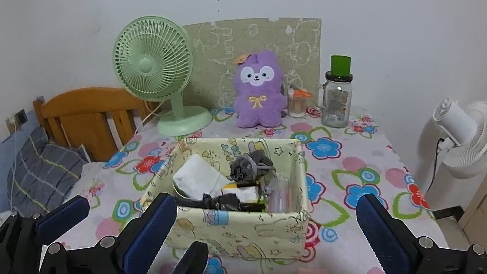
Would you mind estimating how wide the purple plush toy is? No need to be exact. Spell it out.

twelve centimetres

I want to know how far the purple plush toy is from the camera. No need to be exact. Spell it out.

fifty-six centimetres

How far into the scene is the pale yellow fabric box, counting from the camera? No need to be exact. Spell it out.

twenty-two centimetres

